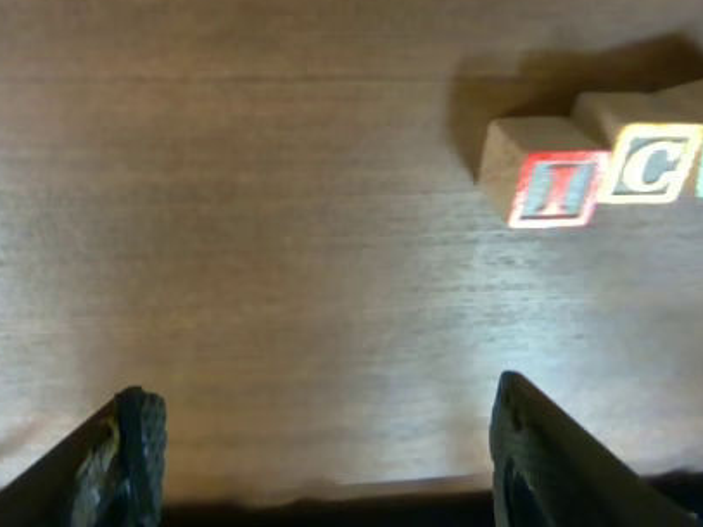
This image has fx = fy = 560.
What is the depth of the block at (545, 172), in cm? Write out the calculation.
Actual size ≈ 4.1 cm
Edge pixels: (481, 172), (603, 172)
Apparent size = 603 - 481 = 122 px
Distance = focal length · actual size / apparent size = 560 · 4.1 / 122 = 18.8 cm
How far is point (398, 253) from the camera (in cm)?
23.3
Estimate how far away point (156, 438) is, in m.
0.10
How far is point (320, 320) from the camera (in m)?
0.25
